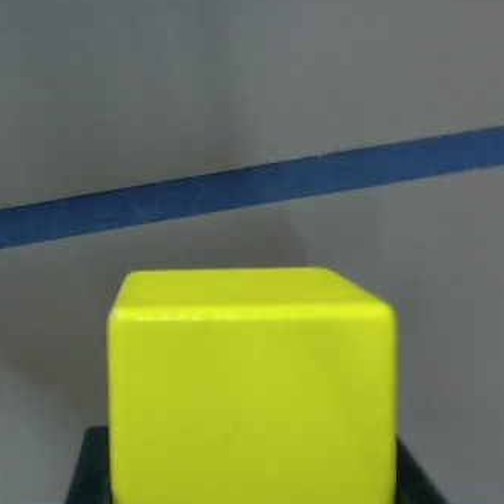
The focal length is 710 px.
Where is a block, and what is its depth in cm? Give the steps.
Position in the image: (254, 375)
Opposite edges: (111, 431), (394, 424)
Apparent size = √((394 − 111)² + (431 − 424)²) = 283 px
Real size ≈ 5.0 cm
Depth = focal length × real size / apparent size = 710 × 5.0 / 283 = 12.5 cm
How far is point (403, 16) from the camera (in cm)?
18.2
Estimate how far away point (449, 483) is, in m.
0.193
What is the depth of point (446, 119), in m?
0.185
